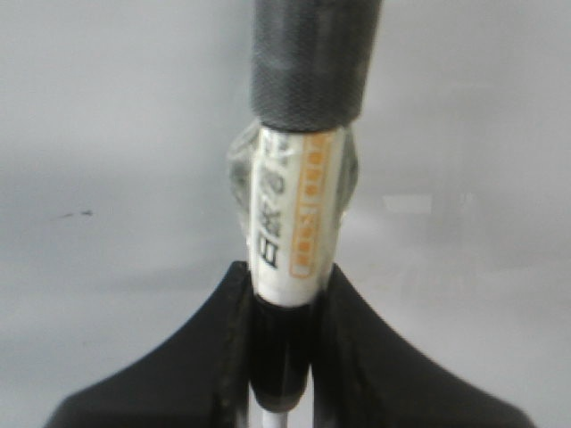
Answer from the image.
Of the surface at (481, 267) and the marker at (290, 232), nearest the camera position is the marker at (290, 232).
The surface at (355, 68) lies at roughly 75 mm from the camera.
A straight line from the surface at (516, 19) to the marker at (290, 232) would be 71 mm long.
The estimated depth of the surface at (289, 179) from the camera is 86 mm.
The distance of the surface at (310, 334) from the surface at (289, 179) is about 43 mm.
